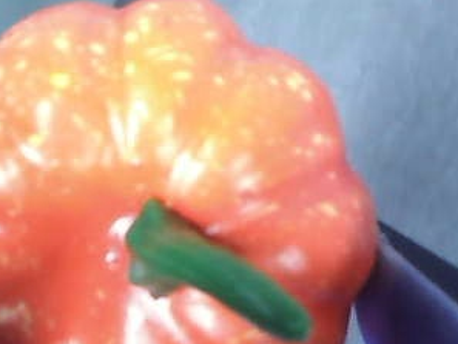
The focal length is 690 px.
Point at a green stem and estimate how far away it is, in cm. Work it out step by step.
Location: (216, 270)
Endpoints: (128, 230), (295, 342)
Size in the image = √((295 - 128)² + (342 - 230)²) = 201 px
True size ≈ 2.4 cm
Depth = focal length · true size / size in the image = 690 · 2.4 / 201 = 8.2 cm
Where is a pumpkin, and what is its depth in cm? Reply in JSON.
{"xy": [139, 267], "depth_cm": 8.5}
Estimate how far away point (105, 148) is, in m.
0.095
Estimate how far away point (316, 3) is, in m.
0.423
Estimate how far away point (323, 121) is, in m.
0.101
